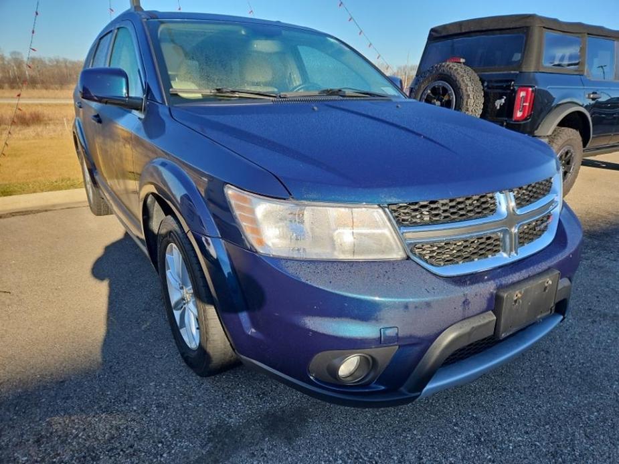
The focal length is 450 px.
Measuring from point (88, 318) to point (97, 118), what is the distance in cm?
142

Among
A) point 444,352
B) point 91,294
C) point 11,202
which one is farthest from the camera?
point 11,202

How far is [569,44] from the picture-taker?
5.18 meters

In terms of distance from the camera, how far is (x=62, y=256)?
146 inches

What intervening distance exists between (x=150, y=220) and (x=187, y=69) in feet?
2.74

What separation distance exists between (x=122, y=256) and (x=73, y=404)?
6.04 ft

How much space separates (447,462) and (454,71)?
3.91 m

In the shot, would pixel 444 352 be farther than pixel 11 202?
No

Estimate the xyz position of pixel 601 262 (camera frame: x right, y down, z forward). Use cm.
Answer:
(230, 24, 351)

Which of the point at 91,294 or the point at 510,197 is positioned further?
the point at 91,294

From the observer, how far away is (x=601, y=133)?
563cm

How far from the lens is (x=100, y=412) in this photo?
1.92m

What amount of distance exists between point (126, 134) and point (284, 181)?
57.6 inches

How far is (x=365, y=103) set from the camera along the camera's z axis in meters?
2.53

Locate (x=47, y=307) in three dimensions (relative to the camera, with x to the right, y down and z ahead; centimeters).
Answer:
(-167, 49, 286)

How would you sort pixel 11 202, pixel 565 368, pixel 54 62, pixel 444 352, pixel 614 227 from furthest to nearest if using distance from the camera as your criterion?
pixel 54 62, pixel 11 202, pixel 614 227, pixel 565 368, pixel 444 352

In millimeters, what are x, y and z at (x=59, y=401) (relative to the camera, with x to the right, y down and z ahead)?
(-1109, 754, 1989)

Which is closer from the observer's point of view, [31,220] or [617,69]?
[31,220]

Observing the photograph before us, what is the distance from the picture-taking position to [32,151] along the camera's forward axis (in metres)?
8.23

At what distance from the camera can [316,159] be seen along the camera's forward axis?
1.62m

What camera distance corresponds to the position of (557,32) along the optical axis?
5.02 metres

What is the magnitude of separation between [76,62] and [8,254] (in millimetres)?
11543

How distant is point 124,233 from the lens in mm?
4227
